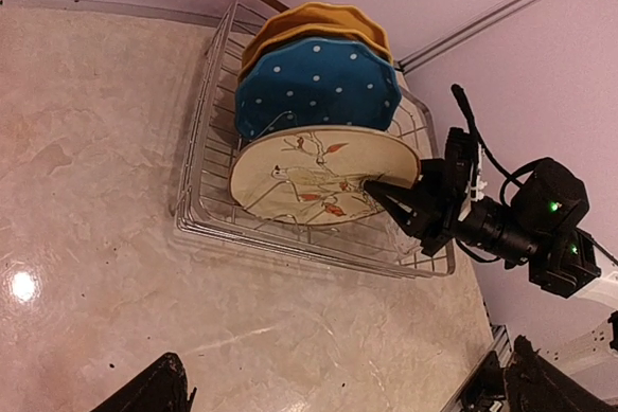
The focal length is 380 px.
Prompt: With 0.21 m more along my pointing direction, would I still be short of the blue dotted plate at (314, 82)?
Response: yes

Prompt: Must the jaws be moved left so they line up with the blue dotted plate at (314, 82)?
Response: yes

